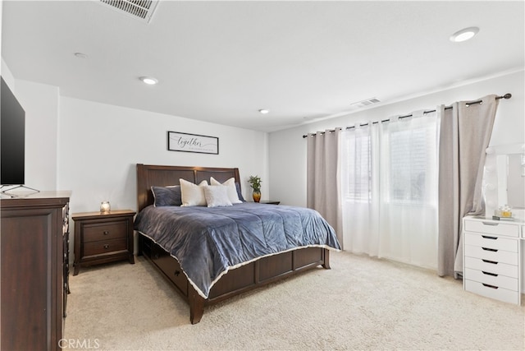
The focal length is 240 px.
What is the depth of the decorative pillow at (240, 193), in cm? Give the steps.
Edge pixels: (236, 182), (243, 202)
Actual span: about 39.3 cm
Apparent span = sqrt((243 - 236)^2 + (202 - 182)^2) = 21 px
Distance = focal length * actual span / apparent span = 240 * 39.3 / 21 = 449.1 cm
